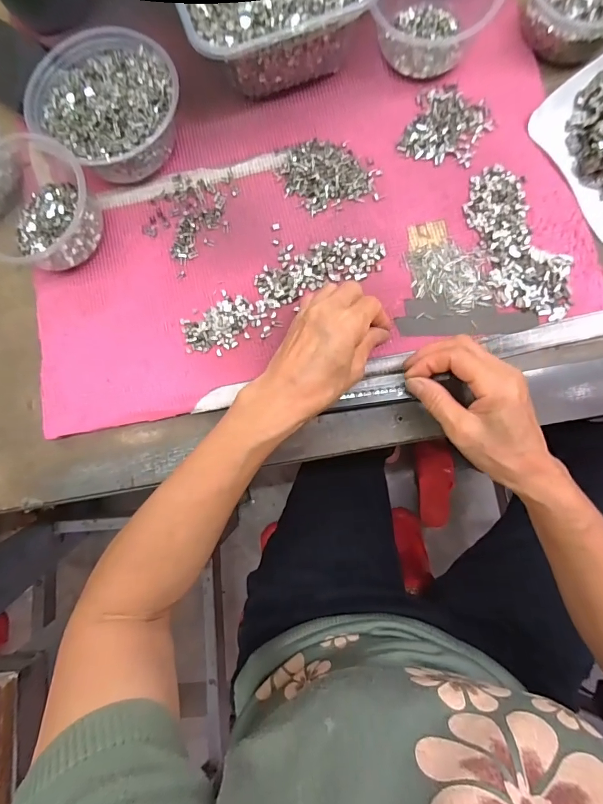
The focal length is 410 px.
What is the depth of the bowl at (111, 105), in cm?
39.0
